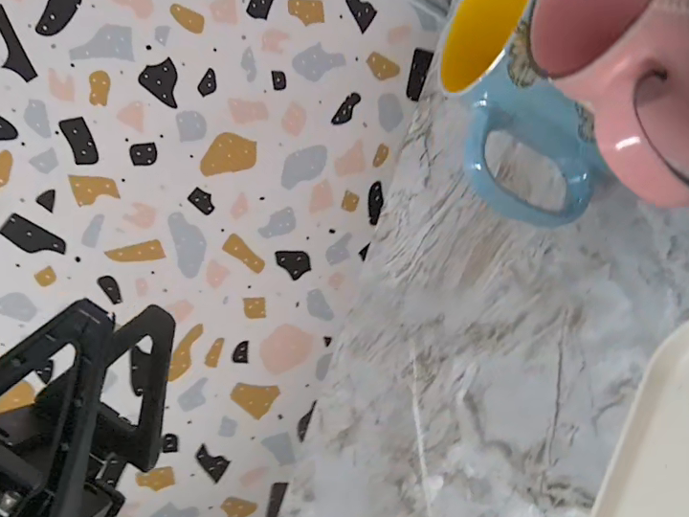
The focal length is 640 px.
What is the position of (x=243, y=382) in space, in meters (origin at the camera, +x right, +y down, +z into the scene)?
(-0.114, 0.136, 0.728)

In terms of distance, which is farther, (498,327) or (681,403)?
(498,327)

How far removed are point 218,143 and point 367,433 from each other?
13.18 inches

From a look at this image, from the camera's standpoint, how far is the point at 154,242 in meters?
0.693

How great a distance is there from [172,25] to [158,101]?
0.072 metres

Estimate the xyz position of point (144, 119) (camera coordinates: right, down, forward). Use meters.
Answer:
(-0.202, -0.128, 0.684)

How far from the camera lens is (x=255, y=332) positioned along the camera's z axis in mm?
730

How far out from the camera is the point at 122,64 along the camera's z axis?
675 millimetres

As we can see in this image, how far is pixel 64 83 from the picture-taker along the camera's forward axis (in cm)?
65.9

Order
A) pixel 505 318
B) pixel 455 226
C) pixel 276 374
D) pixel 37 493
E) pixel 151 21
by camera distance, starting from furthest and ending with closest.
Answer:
pixel 276 374
pixel 151 21
pixel 455 226
pixel 505 318
pixel 37 493

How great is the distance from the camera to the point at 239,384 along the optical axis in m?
0.727

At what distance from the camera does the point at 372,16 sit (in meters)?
0.757

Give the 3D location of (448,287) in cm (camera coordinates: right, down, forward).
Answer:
(8.5, 2.5, 52.2)

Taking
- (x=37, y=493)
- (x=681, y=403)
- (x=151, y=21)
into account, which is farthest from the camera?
(x=151, y=21)

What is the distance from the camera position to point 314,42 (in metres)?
0.737

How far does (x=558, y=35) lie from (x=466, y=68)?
89 mm

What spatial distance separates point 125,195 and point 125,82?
104 millimetres

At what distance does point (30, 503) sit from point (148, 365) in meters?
0.109

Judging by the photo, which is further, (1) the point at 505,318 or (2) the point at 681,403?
(1) the point at 505,318

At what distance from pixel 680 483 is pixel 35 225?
1.984 ft

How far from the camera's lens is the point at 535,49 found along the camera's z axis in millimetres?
301

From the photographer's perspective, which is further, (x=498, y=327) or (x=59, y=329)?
(x=498, y=327)

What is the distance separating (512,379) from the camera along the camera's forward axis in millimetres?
412
